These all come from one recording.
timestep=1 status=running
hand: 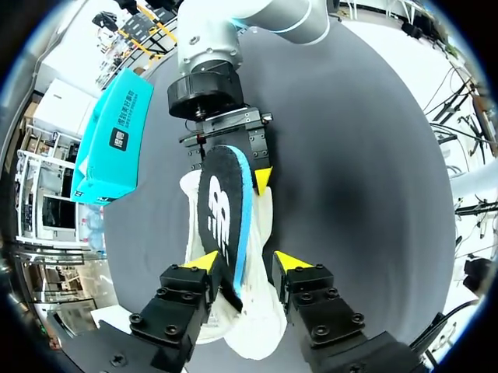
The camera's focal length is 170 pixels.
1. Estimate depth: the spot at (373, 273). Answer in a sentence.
The estimated depth of the spot at (373, 273) from the camera is 16.1 centimetres.
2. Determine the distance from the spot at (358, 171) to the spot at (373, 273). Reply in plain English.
Straight-line distance, the spot at (358, 171) to the spot at (373, 273): 15.1 centimetres.
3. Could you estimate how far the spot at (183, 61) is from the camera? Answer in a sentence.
The spot at (183, 61) lies at roughly 16.2 centimetres from the camera.
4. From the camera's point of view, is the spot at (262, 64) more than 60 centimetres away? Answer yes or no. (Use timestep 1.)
No.
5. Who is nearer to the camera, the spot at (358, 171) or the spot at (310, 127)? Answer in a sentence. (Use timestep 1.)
Of the two, the spot at (358, 171) and the spot at (310, 127), the one nearest the camera is the spot at (358, 171).
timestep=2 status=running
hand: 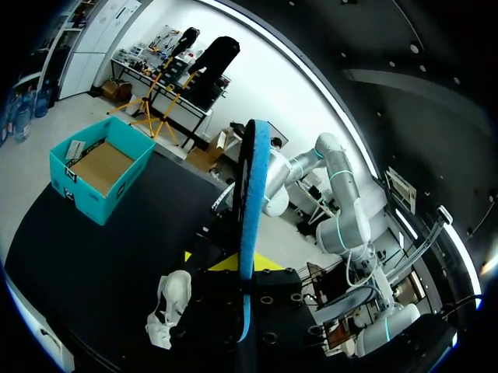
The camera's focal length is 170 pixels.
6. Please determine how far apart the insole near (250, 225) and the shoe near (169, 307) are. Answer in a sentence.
The shoe near (169, 307) lies at a distance from the insole near (250, 225) of about 45.7 centimetres.
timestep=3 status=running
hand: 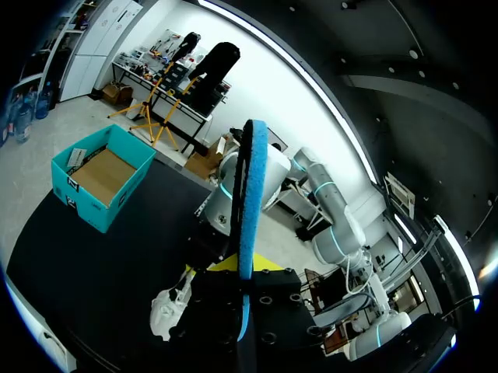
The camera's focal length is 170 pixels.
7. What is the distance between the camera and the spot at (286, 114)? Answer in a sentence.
The distance between the lens and the spot at (286, 114) is 288.6 centimetres.
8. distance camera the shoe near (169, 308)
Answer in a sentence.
The z-distance from the camera to the shoe near (169, 308) is 30.1 centimetres.
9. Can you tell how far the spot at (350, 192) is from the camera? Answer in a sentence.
The spot at (350, 192) has a depth from the camera of 409.8 centimetres.
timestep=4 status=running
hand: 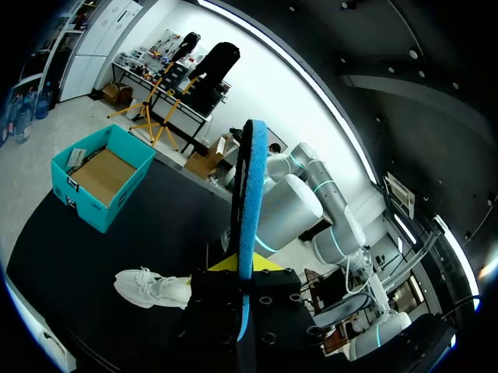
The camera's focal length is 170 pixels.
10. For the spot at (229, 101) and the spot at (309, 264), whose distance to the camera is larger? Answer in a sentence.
In terms of distance to the camera, between the spot at (229, 101) and the spot at (309, 264) the larger belongs to the spot at (309, 264).
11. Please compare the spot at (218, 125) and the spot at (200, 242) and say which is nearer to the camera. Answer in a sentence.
Checking the spot at (218, 125) against the spot at (200, 242), the one with less depth is the spot at (200, 242).
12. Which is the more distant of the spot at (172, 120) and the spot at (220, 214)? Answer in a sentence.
Comparing the spot at (172, 120) with the spot at (220, 214), the object at greater depth is the spot at (172, 120).
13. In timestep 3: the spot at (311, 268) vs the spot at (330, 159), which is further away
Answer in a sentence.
Ranking the spot at (311, 268) and the spot at (330, 159) by depth, the farther comes out as the spot at (330, 159).
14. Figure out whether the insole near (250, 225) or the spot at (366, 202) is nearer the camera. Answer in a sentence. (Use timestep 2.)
Of the insole near (250, 225) and the spot at (366, 202), the one nearer the lens is the insole near (250, 225).
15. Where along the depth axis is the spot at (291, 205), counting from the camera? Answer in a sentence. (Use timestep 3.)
The z-distance from the camera to the spot at (291, 205) is 428.7 centimetres.
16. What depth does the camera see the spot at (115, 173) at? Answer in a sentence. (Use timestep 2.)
The spot at (115, 173) appears at a camera distance of 53.1 centimetres.
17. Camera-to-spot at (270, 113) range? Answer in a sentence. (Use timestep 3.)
Looking through the camera, the spot at (270, 113) is about 287.0 centimetres away.
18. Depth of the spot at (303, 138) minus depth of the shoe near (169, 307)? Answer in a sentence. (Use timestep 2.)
The depth of the spot at (303, 138) exceeds that of the shoe near (169, 307) by 287.8 centimetres.
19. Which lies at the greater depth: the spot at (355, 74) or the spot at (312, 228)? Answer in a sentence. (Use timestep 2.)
Given the spot at (355, 74) and the spot at (312, 228), the farther one from the lens is the spot at (312, 228).
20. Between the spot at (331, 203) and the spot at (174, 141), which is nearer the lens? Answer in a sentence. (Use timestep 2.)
Of the spot at (174, 141) and the spot at (331, 203), the shallower in depth is the spot at (174, 141).
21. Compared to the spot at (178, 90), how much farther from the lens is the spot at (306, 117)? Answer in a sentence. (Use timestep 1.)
The extra depth of the spot at (306, 117) over the spot at (178, 90) is 10.5 centimetres.
